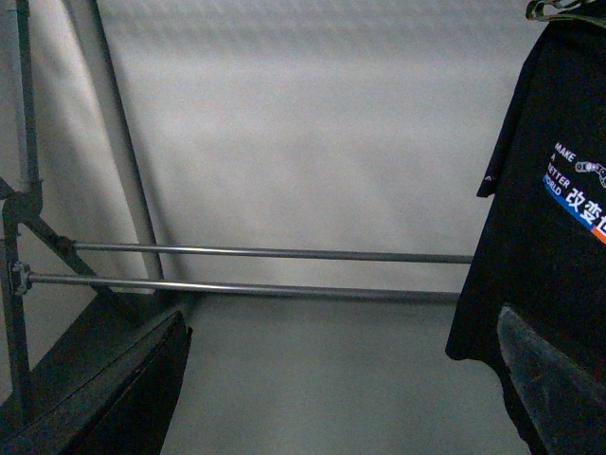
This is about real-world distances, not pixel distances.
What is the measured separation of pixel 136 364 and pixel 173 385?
0.050 ft

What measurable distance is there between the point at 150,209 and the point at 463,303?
124.8 cm

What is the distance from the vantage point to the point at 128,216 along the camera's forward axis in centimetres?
146.5

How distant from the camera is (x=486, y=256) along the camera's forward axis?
770 millimetres

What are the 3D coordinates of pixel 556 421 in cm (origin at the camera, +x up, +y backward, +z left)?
(-4.0, -8.0, -5.4)

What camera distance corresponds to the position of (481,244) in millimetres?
769

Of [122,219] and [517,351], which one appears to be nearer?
[517,351]

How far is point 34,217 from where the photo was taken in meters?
1.050

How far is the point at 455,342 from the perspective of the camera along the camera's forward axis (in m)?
0.912

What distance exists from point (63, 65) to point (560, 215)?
4.666ft

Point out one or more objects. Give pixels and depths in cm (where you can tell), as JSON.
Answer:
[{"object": "black shirt", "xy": [544, 218], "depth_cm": 64.2}, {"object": "darker band", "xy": [94, 352]}, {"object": "rack", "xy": [264, 252]}]

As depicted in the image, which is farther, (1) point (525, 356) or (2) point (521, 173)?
(2) point (521, 173)

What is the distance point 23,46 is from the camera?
94.8 centimetres

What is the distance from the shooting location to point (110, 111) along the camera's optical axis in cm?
130.2

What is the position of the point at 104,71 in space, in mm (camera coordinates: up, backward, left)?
(541, -1259, 670)

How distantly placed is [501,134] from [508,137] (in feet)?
0.054

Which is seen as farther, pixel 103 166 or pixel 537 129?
pixel 103 166

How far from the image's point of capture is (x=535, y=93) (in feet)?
2.053
